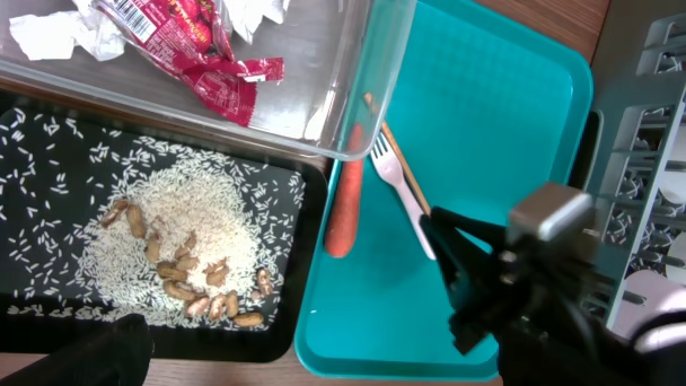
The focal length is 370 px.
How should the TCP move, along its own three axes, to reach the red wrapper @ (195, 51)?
10.0 centimetres to the left, 5.4 centimetres up and 23.2 centimetres forward
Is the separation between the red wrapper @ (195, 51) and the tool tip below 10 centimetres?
No
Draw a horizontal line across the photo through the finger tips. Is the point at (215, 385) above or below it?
Below
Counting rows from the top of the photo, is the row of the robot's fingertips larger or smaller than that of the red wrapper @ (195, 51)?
Larger
